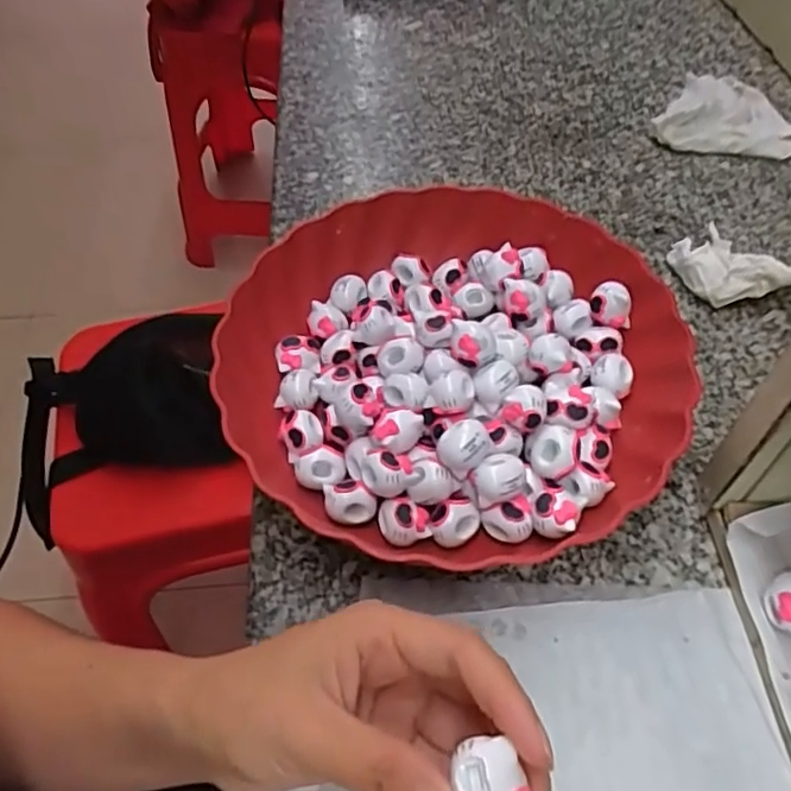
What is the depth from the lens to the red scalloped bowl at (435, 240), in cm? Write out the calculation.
Edges: (212, 377), (701, 380)
Physical span across the line of sight ≈ 27.6 cm
Apparent span = √((701 − 212)² + (380 − 377)²) = 489 px
Focal length ≈ 700 px
Depth = focal length × physical span / apparent span = 700 × 27.6 / 489 = 39.5 cm
